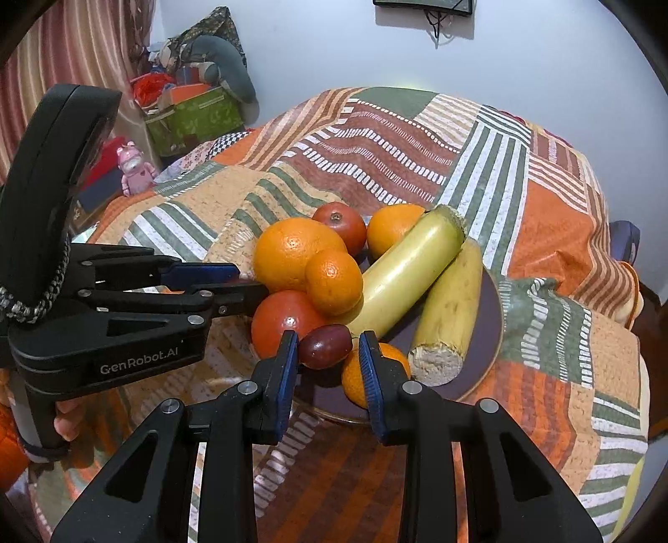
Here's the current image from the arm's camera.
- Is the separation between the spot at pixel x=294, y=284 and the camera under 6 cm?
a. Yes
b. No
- b
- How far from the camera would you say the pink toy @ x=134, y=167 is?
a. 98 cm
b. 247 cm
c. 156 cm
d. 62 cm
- d
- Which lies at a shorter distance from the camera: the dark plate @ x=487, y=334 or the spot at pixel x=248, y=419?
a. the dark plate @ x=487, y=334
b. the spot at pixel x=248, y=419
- b
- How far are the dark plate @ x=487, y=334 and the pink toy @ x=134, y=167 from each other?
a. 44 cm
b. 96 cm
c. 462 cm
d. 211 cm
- b
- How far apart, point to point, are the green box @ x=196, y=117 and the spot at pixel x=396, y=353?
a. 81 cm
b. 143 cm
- b
